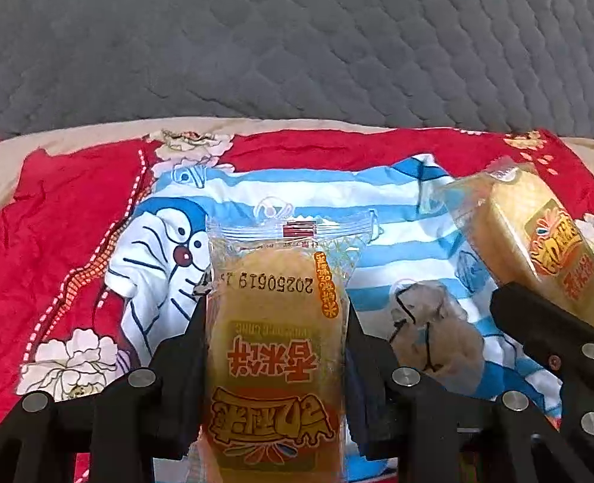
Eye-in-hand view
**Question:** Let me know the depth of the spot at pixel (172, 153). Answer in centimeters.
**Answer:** Approximately 40.0 centimeters.

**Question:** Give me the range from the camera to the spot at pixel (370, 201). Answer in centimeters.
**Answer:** Its depth is about 33.1 centimeters.

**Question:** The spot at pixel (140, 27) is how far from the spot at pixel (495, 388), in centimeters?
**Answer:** roughly 56.8 centimeters

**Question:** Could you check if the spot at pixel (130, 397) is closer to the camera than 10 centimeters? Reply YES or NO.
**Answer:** YES

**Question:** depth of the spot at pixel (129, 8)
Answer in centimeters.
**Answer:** 38.2 centimeters, roughly.

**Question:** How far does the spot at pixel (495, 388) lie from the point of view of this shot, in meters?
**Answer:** That's 0.243 meters.

